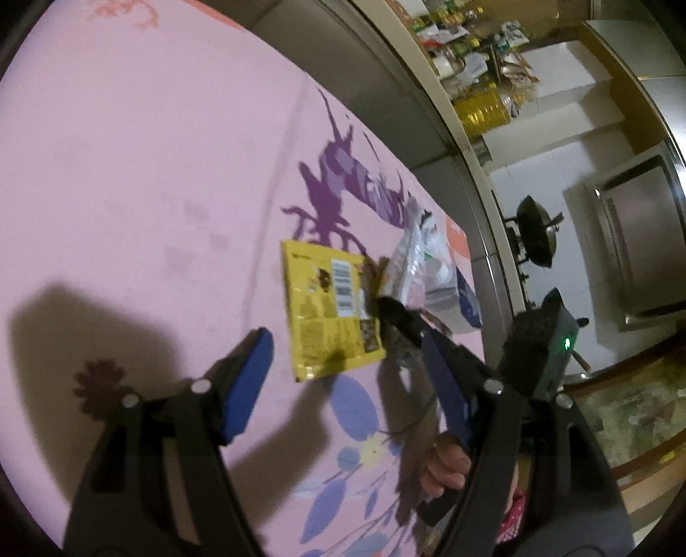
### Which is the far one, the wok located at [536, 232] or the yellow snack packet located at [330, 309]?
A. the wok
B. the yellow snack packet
A.

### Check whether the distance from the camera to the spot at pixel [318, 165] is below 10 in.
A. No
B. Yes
B.

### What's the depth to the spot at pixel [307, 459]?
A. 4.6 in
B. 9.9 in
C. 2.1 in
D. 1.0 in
A.

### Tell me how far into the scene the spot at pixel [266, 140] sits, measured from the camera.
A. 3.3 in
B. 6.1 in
B.

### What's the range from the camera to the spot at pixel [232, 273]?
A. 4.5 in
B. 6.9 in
A.

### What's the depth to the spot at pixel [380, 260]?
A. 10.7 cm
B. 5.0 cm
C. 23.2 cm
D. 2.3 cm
C.

